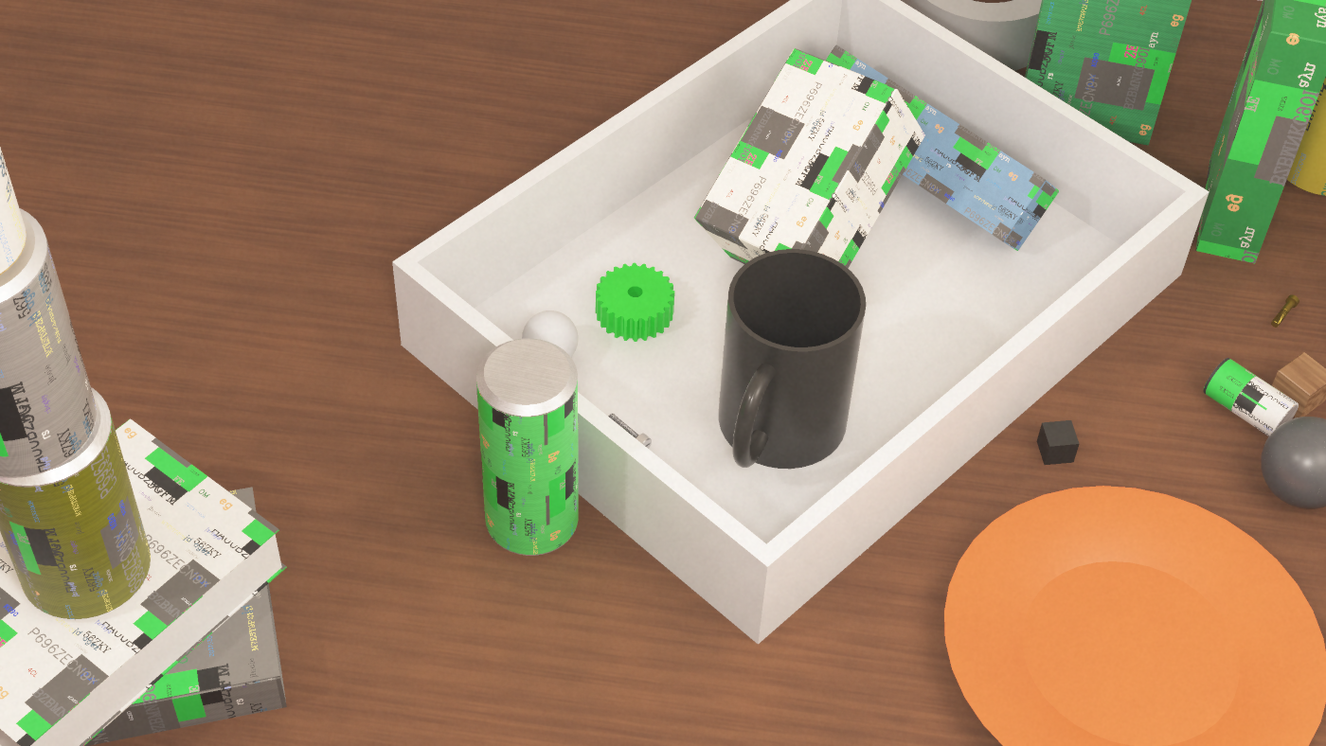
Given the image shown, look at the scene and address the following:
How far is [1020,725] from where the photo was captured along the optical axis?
1.055m

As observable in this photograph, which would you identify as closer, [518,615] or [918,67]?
[518,615]

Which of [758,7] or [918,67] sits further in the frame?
[758,7]

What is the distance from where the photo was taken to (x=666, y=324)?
4.058ft

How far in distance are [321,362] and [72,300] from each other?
16.6 centimetres

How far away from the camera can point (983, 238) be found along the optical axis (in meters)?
1.297

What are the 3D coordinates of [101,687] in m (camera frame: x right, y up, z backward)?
(-0.281, -0.158, -0.999)

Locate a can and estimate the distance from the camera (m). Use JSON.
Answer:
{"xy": [528, 445], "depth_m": 1.048}

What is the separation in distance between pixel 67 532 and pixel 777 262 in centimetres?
42.0

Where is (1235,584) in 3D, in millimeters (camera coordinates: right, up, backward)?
(321, -119, -1120)

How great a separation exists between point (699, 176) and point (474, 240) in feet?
0.632

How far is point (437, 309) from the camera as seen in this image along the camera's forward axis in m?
1.161

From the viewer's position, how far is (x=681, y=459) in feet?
3.850

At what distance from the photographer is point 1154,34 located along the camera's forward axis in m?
1.291

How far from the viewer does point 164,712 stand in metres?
1.038

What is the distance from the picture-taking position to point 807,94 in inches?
47.99

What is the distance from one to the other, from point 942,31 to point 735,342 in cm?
32.4

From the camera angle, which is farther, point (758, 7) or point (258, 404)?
point (758, 7)
